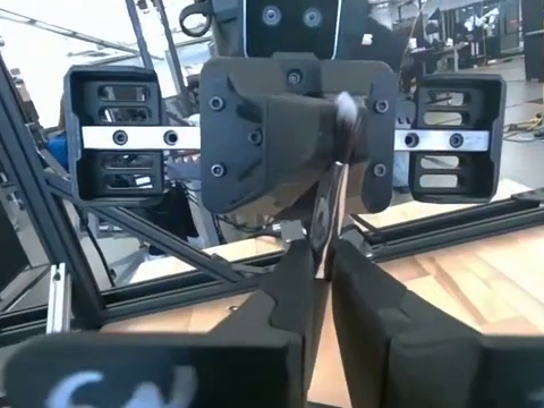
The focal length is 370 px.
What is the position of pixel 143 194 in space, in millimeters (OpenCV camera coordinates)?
(-54, -4, 156)

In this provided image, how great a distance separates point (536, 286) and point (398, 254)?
0.584 ft

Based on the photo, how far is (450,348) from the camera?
43 mm

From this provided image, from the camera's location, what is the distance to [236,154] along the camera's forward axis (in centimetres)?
13.0

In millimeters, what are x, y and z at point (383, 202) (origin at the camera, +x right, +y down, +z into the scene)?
(41, -1, 133)

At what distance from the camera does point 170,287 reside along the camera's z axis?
584 mm

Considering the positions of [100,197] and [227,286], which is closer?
[100,197]

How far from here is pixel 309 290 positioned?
7.5 centimetres

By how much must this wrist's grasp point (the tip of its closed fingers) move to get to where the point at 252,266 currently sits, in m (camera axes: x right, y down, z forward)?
(-0.044, 0.079, 0.462)

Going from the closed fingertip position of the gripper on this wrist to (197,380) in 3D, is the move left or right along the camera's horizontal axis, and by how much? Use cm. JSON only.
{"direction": "left", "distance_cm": 2.1}

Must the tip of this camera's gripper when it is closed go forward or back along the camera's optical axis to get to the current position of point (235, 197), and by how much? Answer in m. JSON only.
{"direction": "forward", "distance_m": 0.021}

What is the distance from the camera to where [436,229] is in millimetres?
589

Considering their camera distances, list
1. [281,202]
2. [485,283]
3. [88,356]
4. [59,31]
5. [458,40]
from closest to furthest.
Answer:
[88,356]
[281,202]
[485,283]
[59,31]
[458,40]

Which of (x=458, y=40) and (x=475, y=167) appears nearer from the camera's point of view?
(x=475, y=167)

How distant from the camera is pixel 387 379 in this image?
60 mm

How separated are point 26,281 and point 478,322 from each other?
123.98 inches

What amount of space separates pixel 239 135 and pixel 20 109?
39.7 cm

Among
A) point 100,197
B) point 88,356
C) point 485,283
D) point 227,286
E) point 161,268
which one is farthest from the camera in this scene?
point 161,268

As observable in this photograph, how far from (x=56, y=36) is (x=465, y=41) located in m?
3.916

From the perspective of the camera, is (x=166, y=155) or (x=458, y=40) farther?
(x=458, y=40)

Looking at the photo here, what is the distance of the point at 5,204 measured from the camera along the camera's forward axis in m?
2.733

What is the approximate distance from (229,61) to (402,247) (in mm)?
485

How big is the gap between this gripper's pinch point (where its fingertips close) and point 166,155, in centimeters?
9.0

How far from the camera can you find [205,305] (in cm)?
53.9

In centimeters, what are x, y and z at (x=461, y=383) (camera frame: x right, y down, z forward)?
(2.1, 2.0, 3.9)

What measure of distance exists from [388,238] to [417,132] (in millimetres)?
456

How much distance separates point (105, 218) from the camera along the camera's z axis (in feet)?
1.611
